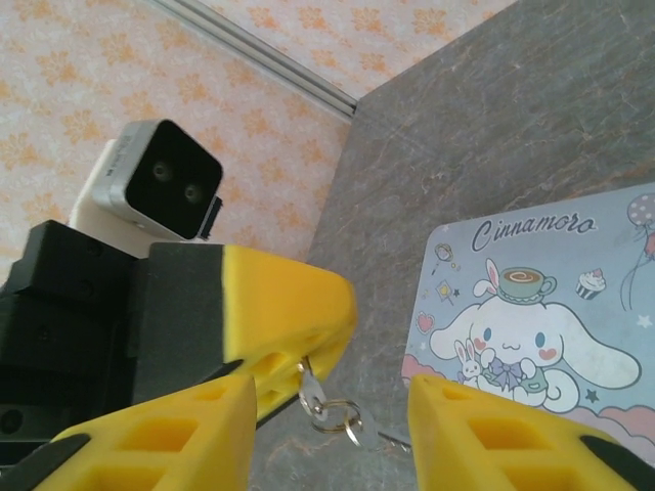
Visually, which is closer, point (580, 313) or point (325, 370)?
point (325, 370)

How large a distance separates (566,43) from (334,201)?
40.4 cm

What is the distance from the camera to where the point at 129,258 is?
0.14 metres

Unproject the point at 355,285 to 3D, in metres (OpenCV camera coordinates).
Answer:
(0.032, 0.059, 0.541)

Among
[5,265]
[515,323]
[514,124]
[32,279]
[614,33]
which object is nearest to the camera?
[32,279]

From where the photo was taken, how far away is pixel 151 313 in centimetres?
12.1

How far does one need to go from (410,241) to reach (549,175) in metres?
0.17

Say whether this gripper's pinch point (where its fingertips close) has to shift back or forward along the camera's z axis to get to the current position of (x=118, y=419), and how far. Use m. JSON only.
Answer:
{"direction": "back", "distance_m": 0.025}

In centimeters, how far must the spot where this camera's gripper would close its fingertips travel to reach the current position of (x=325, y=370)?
3.8

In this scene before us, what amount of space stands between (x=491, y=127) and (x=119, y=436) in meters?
0.44

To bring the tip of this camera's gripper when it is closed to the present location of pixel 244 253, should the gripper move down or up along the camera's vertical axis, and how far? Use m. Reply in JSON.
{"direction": "up", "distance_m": 0.032}

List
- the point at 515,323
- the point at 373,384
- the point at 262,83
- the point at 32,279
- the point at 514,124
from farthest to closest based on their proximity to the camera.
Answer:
the point at 262,83
the point at 373,384
the point at 514,124
the point at 515,323
the point at 32,279

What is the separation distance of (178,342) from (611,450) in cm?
9.9

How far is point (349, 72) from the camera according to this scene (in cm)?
73.1

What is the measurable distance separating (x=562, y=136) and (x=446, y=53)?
27.8 centimetres

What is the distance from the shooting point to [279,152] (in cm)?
77.3

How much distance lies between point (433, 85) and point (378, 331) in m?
0.35

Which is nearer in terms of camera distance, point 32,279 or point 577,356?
point 32,279

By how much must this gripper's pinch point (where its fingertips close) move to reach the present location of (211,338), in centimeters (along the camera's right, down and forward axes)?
(-3.2, -1.0, 1.3)

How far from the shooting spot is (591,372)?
0.19 metres

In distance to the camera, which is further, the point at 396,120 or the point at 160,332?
the point at 396,120

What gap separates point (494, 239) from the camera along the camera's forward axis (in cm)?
26.7

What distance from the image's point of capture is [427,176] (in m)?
0.49

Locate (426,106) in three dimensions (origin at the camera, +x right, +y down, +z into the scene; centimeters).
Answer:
(13.0, -18.7, 55.0)

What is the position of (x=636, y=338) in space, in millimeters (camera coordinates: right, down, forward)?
(137, 43, 179)

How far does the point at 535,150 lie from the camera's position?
36.1cm

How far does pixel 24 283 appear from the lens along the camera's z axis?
0.11m
